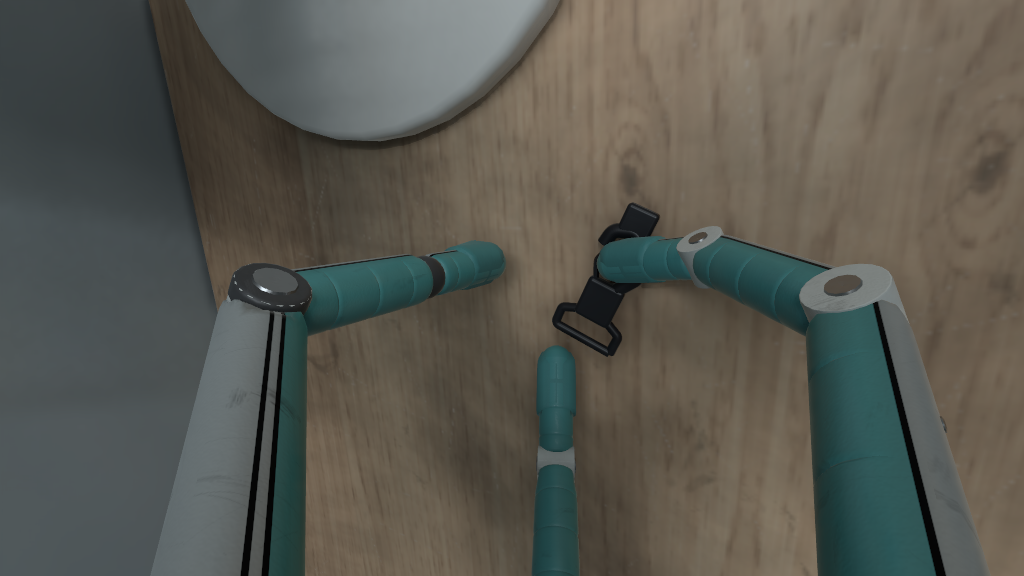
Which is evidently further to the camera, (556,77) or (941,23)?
(556,77)

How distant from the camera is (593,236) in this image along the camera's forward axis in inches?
7.06

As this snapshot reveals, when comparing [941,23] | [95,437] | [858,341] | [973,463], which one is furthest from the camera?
[95,437]

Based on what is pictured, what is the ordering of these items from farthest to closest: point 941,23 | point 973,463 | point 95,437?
point 95,437, point 973,463, point 941,23

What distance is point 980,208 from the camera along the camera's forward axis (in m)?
0.130

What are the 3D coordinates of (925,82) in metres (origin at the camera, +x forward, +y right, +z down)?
(0.128, 0.113, -0.056)

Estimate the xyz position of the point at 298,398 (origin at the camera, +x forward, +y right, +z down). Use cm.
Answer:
(7.2, -3.3, 1.7)

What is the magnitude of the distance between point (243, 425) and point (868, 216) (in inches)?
6.64

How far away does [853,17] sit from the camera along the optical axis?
131mm

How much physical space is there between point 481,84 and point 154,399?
0.259m

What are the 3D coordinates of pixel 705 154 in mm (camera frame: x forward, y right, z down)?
(156, 64, -44)

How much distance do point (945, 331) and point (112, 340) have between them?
36.0 cm

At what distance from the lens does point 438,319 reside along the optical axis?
0.727ft

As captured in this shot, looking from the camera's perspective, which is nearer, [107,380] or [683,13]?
[683,13]

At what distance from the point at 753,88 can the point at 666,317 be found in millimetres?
81

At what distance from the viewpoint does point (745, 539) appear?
185 millimetres

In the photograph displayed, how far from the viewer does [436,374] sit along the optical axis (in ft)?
0.758

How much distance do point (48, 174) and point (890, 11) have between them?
1.103 feet

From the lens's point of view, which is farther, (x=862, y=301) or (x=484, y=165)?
(x=484, y=165)

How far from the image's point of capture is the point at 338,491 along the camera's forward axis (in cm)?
29.0

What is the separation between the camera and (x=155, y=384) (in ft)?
0.886

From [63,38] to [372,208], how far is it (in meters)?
0.168

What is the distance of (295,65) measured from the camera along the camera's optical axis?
0.191m
